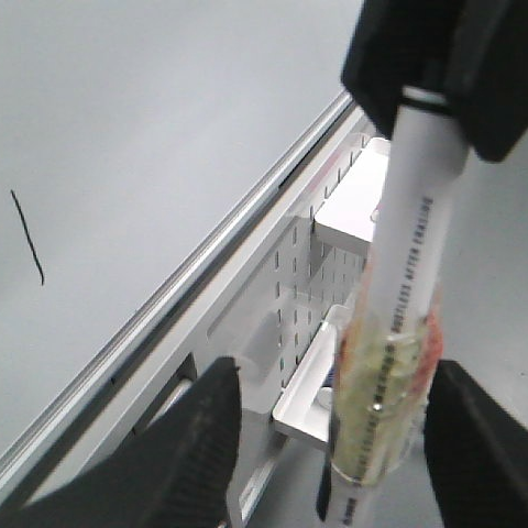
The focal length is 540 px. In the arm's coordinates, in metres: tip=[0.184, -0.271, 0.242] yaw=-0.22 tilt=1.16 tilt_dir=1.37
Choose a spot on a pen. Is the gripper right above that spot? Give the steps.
Pen: at (416, 242)
Going straight down, the gripper lands at: (336, 403)
Error right in the image ~ 0.015 m
Error up in the image ~ 0.015 m
Image right, in the arm's axes = (cos(yaw), sin(yaw)) = (cos(-0.22), sin(-0.22)) = (0.976, -0.218)
Image up, in the arm's axes = (-sin(yaw), cos(yaw)) = (0.218, 0.976)
Move = error right * image right + error up * image up = 0.015 * (0.976, -0.218) + 0.015 * (0.218, 0.976) = (0.018, 0.011) m
New position = tip + move = (0.184, -0.271) + (0.018, 0.011) = (0.202, -0.260) m
Distance to move = sqrt(0.018**2 + 0.011**2) = 0.021 m
Lined up (within 0.02 m)? 0.021 >= 0.02, so no
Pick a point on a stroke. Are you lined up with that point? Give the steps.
Stroke: at (28, 235)
Going straight down, the gripper lands at: (336, 403)
Error right in the image ~ -0.129 m
Error up in the image ~ 0.104 m
Image right, in the arm's axes = (cos(yaw), sin(yaw)) = (cos(-0.22), sin(-0.22)) = (0.976, -0.218)
Image up, in the arm's axes = (-sin(yaw), cos(yaw)) = (0.218, 0.976)
Move = error right * image right + error up * image up = -0.129 * (0.976, -0.218) + 0.104 * (0.218, 0.976) = (-0.103, 0.130) m
New position = tip + move = (0.184, -0.271) + (-0.103, 0.130) = (0.081, -0.141) m
Distance to move = sqrt((-0.103)**2 + 0.130**2) = 0.166 m
Lined up (within 0.02 m)? 0.166 >= 0.02, so no
